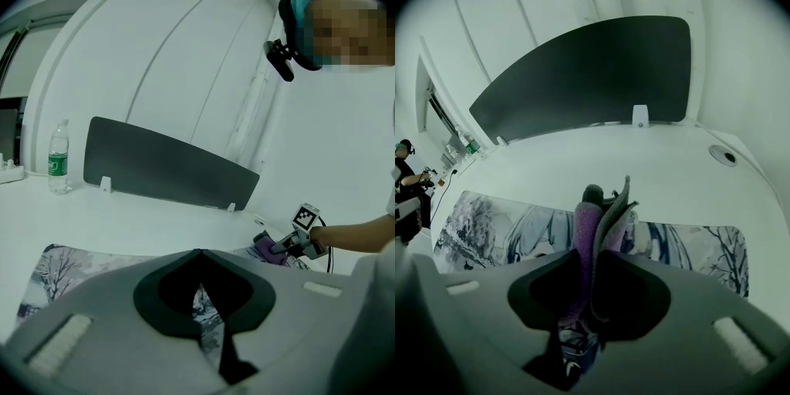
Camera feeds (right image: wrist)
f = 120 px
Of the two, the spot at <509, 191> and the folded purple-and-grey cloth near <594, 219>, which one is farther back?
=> the spot at <509, 191>
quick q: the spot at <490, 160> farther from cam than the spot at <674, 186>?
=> yes
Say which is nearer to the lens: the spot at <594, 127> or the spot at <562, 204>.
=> the spot at <562, 204>
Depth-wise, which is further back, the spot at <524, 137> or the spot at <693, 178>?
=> the spot at <524, 137>
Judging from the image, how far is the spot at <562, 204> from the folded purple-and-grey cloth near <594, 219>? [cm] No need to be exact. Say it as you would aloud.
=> nine centimetres
